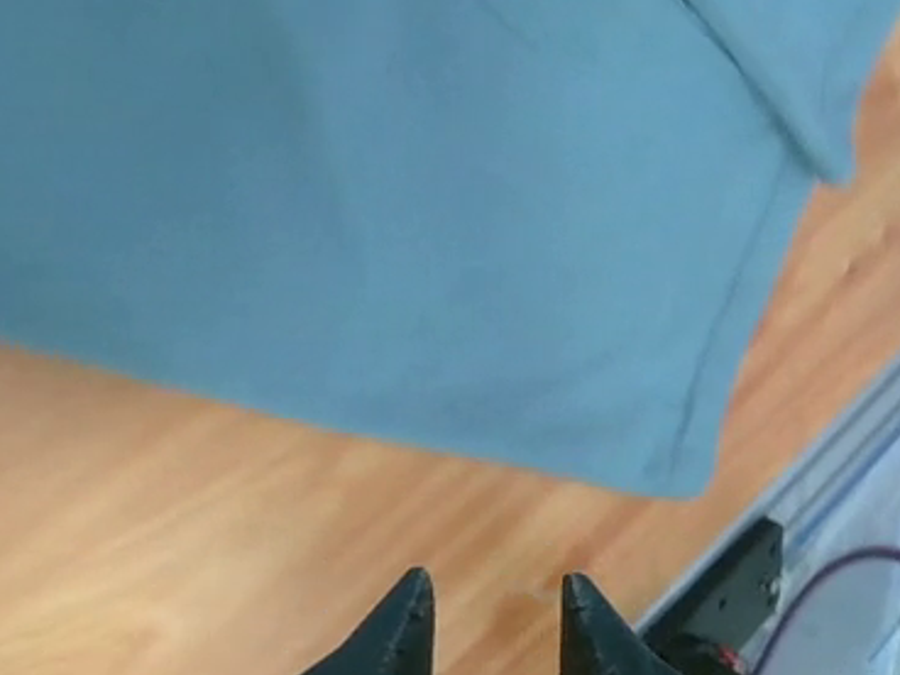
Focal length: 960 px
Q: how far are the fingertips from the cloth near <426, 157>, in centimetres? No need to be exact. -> 12cm
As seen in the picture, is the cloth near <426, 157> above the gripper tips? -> yes
